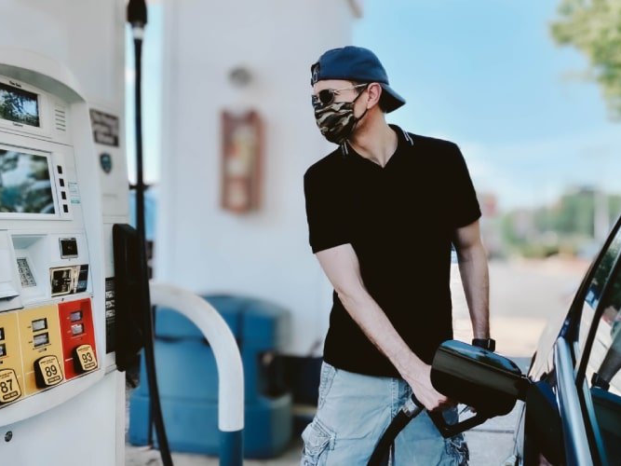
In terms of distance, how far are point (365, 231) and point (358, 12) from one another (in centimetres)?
181

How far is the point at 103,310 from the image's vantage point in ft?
6.50

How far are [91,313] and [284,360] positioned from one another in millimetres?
2136

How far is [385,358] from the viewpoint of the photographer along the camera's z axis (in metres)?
1.59

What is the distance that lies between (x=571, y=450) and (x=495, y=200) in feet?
31.6

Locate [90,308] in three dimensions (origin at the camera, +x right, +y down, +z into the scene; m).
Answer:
(-0.68, 0.23, 1.96)

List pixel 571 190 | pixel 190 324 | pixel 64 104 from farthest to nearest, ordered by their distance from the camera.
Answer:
pixel 571 190 → pixel 190 324 → pixel 64 104

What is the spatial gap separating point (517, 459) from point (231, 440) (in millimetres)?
1222

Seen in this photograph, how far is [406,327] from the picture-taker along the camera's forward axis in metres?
1.60

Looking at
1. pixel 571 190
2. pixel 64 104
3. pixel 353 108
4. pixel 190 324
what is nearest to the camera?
pixel 353 108

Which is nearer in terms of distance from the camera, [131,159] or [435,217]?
[435,217]

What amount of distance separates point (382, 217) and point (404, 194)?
85 mm

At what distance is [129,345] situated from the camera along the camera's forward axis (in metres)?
2.12

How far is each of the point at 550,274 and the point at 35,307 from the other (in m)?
19.5

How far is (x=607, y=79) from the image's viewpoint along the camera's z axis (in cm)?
810

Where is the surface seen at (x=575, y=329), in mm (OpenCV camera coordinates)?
(708, 257, 1646)

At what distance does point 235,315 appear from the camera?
12.5 feet

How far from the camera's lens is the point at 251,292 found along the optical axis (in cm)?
446

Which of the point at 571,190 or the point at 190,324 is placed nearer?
the point at 190,324

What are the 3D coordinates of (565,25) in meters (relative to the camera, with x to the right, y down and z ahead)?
(3.29, -2.67, 7.95)

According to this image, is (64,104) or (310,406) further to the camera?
(310,406)

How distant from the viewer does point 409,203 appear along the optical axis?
1591 mm

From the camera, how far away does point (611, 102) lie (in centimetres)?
849
